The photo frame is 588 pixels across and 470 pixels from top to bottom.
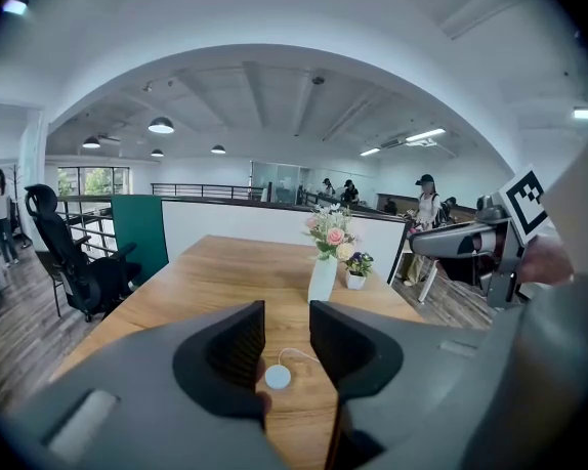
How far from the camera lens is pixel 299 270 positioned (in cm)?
69.3

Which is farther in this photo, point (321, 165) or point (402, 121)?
point (321, 165)

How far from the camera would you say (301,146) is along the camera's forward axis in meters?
5.198

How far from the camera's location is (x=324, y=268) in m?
0.430

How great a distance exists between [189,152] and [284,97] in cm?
391.1

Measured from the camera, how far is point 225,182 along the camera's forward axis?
5.219 metres

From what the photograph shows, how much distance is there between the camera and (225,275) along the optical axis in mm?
562

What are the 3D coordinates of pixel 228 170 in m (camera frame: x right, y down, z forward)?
(-2.357, -2.352, 5.088)

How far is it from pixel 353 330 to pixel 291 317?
1.349ft

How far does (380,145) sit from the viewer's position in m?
4.587

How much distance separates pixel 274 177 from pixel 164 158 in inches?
170.04

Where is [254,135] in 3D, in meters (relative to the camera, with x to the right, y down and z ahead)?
(-1.387, -3.569, 4.840)

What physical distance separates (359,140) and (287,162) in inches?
113.19

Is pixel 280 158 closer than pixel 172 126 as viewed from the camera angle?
No

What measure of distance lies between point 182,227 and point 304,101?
4.090m

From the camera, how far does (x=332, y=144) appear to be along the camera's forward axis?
527.3cm

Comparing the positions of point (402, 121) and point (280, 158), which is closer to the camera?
point (402, 121)

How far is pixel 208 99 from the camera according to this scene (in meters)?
2.846

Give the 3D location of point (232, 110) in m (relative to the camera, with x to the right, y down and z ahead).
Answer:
(-1.768, -3.638, 3.523)

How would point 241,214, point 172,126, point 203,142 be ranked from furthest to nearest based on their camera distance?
point 203,142, point 172,126, point 241,214

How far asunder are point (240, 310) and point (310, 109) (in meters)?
4.969

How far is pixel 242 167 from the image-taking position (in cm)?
513.6

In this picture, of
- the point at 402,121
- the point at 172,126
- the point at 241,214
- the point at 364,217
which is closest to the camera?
the point at 241,214
